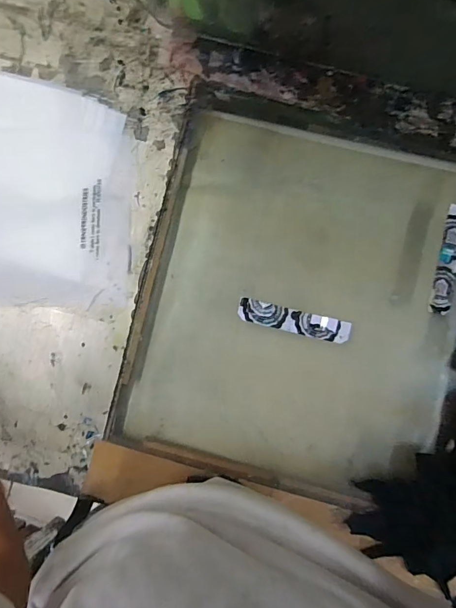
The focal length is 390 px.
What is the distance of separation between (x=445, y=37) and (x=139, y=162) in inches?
16.65

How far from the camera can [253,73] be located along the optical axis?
0.564m

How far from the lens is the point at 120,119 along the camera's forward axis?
54.0 cm

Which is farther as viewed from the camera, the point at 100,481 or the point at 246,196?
the point at 246,196

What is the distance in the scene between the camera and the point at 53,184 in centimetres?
51.3

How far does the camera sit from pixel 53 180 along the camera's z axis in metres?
0.513

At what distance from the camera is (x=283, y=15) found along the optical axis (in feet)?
1.781

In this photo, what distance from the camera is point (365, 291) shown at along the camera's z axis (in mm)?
603

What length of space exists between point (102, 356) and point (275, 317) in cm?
25.0

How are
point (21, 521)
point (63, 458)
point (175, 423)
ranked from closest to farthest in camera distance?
point (63, 458)
point (175, 423)
point (21, 521)

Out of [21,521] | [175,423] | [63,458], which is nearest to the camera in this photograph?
[63,458]

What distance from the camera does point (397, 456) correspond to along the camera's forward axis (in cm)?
57.0

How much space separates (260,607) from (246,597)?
1.1 centimetres

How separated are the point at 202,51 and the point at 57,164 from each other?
0.263 meters

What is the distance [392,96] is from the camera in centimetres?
58.4

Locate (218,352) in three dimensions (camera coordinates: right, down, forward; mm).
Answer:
(-20, 74, 584)

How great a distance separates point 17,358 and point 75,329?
0.296 feet

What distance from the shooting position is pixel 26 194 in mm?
505

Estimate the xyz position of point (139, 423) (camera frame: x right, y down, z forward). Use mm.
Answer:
(-136, 178, 555)

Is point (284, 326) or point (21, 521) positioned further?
point (21, 521)

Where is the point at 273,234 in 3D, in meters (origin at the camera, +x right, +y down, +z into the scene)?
(0.061, -0.102, 0.587)

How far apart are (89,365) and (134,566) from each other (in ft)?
1.018
